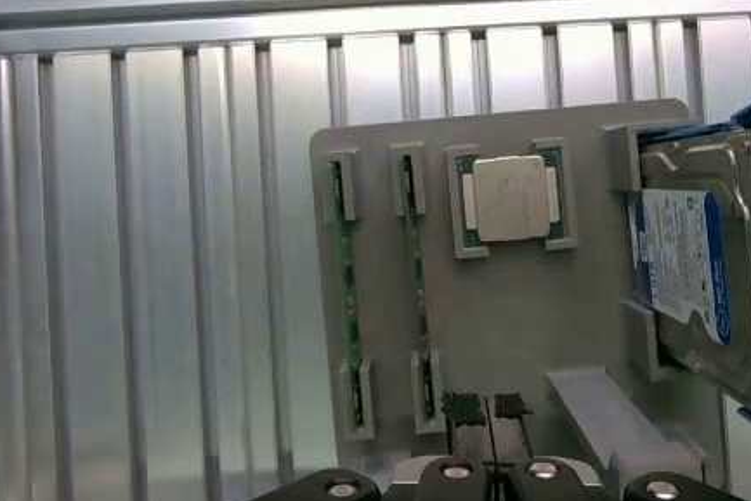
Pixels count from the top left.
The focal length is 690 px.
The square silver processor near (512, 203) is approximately 4.4 centimetres in width.
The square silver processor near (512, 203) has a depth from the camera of 35.6 centimetres.
